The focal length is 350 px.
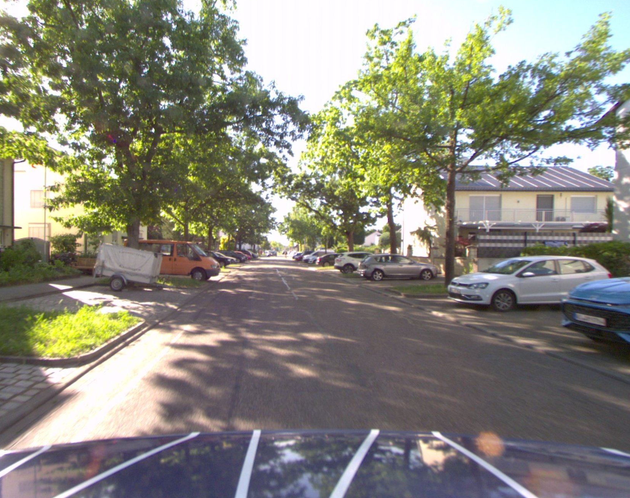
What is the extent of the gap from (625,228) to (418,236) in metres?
18.6

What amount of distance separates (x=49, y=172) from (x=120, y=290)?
6.05 m

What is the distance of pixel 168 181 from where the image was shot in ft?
41.6

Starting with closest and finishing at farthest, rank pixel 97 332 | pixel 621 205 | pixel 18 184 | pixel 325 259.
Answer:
pixel 97 332
pixel 621 205
pixel 18 184
pixel 325 259

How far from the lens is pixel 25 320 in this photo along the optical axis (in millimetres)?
6098

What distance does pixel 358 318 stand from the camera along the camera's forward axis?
30.4 feet

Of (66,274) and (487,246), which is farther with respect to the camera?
(487,246)

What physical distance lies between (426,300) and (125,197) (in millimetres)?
11914

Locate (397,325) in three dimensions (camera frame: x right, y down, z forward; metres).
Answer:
(1.81, 1.80, 8.54)

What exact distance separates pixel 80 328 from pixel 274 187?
2459 cm

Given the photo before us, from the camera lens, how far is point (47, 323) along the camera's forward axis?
19.3 ft

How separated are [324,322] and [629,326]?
4.98 m

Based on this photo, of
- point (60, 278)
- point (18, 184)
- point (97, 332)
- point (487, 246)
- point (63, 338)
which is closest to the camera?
point (63, 338)

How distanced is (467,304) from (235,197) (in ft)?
70.5

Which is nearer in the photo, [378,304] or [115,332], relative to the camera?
[115,332]

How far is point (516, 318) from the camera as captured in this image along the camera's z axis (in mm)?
10009

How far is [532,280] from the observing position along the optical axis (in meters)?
9.98

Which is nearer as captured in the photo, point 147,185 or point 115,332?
point 115,332

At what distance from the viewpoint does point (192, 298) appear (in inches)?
459

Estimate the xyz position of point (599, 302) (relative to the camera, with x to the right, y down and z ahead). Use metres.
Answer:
(4.32, 0.85, 6.26)

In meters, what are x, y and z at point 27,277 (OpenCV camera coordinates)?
(-10.85, 1.08, 11.46)

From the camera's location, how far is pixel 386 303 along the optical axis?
40.8ft

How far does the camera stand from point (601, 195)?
30.4 meters
